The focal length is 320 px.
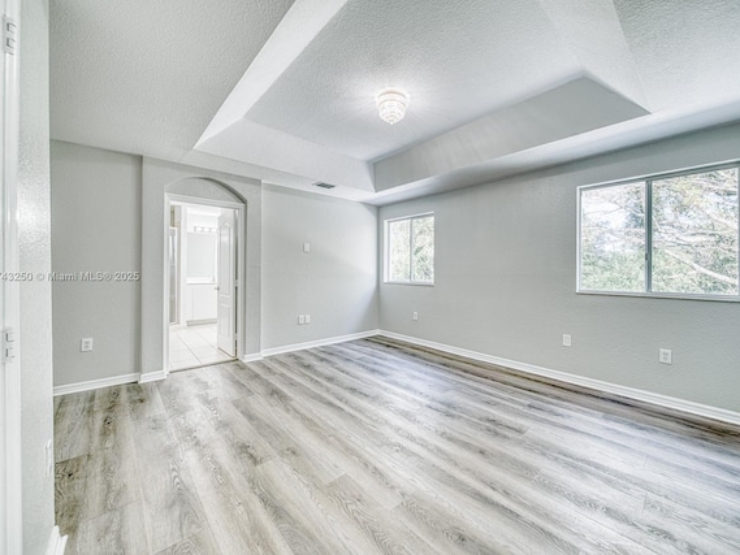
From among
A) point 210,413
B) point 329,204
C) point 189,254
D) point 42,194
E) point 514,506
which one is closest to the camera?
point 42,194

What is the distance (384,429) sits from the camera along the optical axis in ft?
7.85

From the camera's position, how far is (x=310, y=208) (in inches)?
189

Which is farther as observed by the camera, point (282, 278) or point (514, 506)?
point (282, 278)

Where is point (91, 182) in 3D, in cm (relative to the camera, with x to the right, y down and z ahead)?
(-270, -93, 326)

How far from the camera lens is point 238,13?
1.54 meters

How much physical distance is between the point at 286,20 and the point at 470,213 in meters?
3.15

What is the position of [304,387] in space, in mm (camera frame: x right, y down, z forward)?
(-640, 1117, 3233)

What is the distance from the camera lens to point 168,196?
3.67 metres

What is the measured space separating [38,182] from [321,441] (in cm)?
202

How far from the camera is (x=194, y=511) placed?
1.64m

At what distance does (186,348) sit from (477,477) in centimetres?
448

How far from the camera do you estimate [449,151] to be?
11.5 ft

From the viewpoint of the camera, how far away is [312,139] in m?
3.71

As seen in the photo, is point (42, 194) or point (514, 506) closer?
point (42, 194)

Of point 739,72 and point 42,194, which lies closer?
point 42,194

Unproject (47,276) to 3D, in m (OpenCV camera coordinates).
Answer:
(-1.35, 0.00, 1.42)

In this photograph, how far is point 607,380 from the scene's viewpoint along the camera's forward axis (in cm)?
297

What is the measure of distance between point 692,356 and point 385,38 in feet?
11.4

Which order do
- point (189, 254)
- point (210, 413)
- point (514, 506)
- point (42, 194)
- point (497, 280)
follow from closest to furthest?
point (42, 194)
point (514, 506)
point (210, 413)
point (497, 280)
point (189, 254)

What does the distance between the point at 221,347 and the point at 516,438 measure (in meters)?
4.07

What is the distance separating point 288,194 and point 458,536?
13.9 feet

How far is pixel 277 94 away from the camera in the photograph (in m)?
2.76
